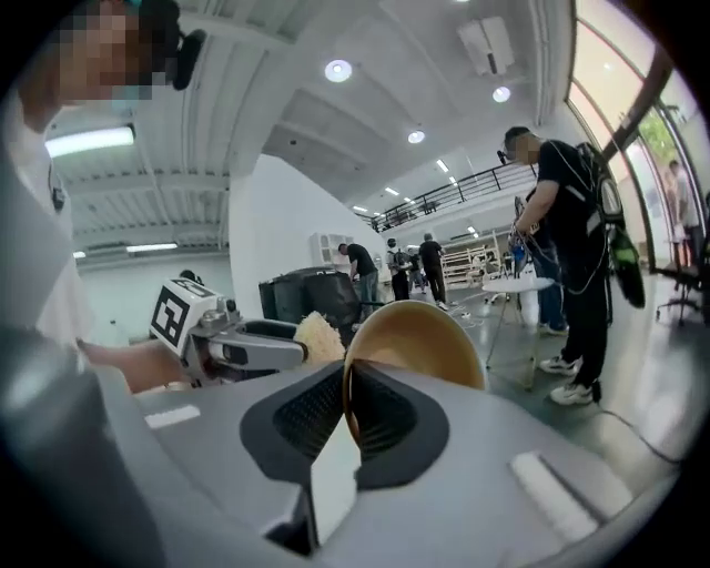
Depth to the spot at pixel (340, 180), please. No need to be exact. Approximately 7.2 m
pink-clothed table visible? No
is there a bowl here Yes
